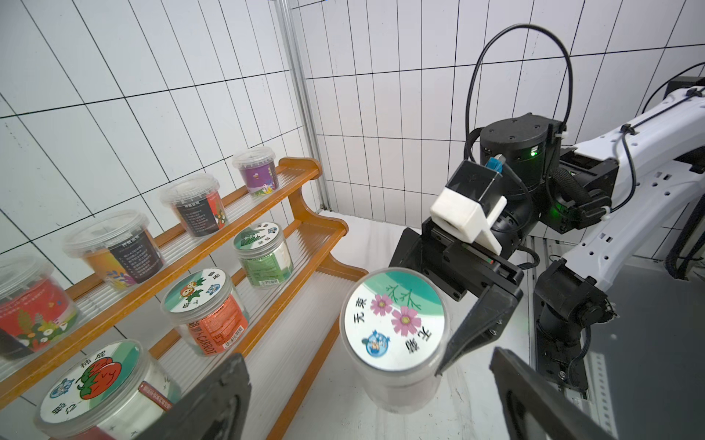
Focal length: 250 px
Aligning the TCP with the green-lidded jar at (260, 243) requires a shift to the left.
To be in line with the container at (116, 246), the fingertips should slide 10.0 inches left.
The remaining forward travel before the fingers are even with the green-lidded jar at (260, 243) is 10.7 inches.
